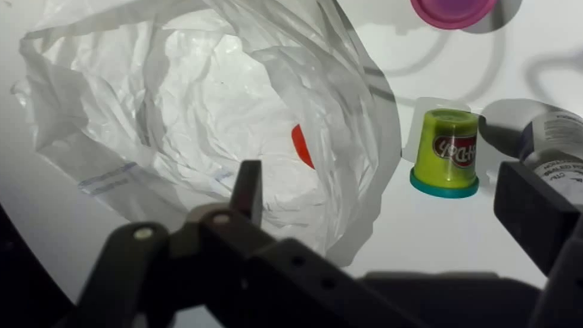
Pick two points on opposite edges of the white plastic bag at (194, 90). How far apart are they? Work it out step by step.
Actual span ≈ 31.6 cm
Opposite edges: (25, 36), (378, 150)
Span in the image = √((378 - 25)² + (150 - 36)²) = 371 px
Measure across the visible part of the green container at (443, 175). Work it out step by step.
Actual span ≈ 3.8 cm
Opposite edges: (418, 153), (475, 153)
Span in the image = 475 - 418 = 57 px
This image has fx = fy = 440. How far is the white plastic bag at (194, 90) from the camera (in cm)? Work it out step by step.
Distance from the camera = focal length · actual span / span in the image = 440 · 31.6 / 371 = 37.5 cm
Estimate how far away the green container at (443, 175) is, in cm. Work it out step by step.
Distance from the camera = focal length · actual span / span in the image = 440 · 3.8 / 57 = 29.3 cm
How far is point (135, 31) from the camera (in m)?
0.39
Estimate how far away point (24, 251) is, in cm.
83.6
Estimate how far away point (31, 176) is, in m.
0.69
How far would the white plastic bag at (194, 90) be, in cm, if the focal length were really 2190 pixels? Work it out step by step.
Distance from the camera = focal length · actual span / span in the image = 2190 · 31.6 / 371 = 186.5 cm
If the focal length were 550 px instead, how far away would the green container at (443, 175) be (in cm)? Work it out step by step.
Distance from the camera = focal length · actual span / span in the image = 550 · 3.8 / 57 = 36.7 cm
